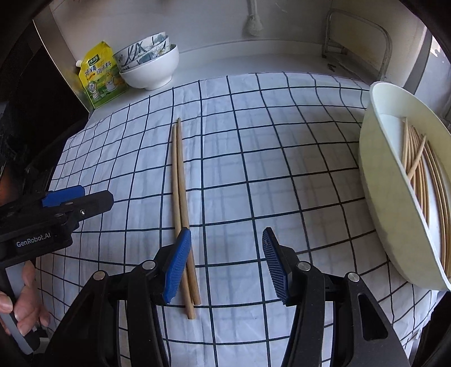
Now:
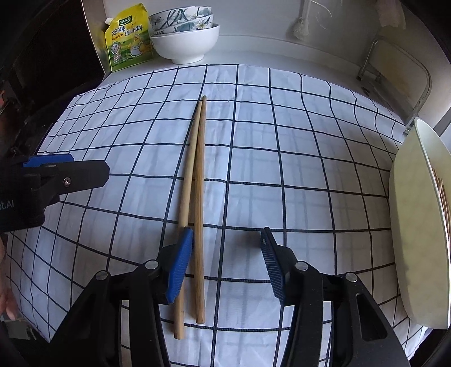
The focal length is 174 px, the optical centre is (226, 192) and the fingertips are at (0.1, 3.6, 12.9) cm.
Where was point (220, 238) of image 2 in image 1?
[202, 234]
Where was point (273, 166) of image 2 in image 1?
[238, 167]
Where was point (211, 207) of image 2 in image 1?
[192, 211]
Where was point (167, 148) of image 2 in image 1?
[153, 172]
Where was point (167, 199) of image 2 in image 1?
[159, 212]
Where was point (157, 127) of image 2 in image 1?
[142, 155]
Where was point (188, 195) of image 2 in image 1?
[178, 205]
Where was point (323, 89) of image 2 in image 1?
[281, 81]
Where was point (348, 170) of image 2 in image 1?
[312, 152]
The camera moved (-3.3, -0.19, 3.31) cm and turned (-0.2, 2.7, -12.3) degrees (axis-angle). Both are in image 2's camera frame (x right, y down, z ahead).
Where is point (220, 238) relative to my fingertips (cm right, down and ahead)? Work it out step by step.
In image 1: (202, 234)
Lens distortion: small
With the camera's turn undone = (202, 234) rotated by (0.2, -2.7, 12.3) degrees = (185, 227)
Shift in x = 185 − 220 = -35 px
Pixels from centre = 185 − 226 = -41 px
Depth = (focal length × move right − pixels from centre × move ahead) ÷ shift = (174 × (-3.3) − (-41) × 3.31) ÷ (-35) = (-574.2 − (-135.71)) ÷ (-35) = -438.49 ÷ (-35) = 12.5 cm
Right of the camera = (x − centre x) × depth ÷ focal length = (220 − 226) × 12.5 ÷ 174 = -0.4 cm
Down from the camera = (y − centre y) × depth ÷ focal length = (238 − 192) × 12.5 ÷ 174 = 3.3 cm
From the fingertips = (right, down, depth) − fingertips = (-0.4, 3.3, 12.5) − (0.1, 3.6, 12.9) = (-0.5, -0.3, -0.4) cm
Between the fingers? yes
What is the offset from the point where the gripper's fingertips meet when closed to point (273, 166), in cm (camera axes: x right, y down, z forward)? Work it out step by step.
In image 1: (238, 167)
Lens distortion: small
With the camera's turn undone = (238, 167) rotated by (0.2, -2.7, 12.3) degrees = (235, 169)
Shift in x = 235 − 273 = -38 px
Pixels from centre = 235 − 226 = 9 px
Depth = (focal length × move right − pixels from centre × move ahead) ÷ shift = (174 × (-3.3) − 9 × 3.31) ÷ (-38) = (-574.2 − 29.79) ÷ (-38) = -603.99 ÷ (-38) = 15.9 cm
Right of the camera = (x − centre x) × depth ÷ focal length = (273 − 226) × 15.9 ÷ 174 = 4.3 cm
Down from the camera = (y − centre y) × depth ÷ focal length = (166 − 192) × 15.9 ÷ 174 = -2.4 cm
From the fingertips = (right, down, depth) − fingertips = (4.3, -2.4, 15.9) − (0.1, 3.6, 12.9) = (4.2, -6.0, 3.0) cm
Between the fingers? no
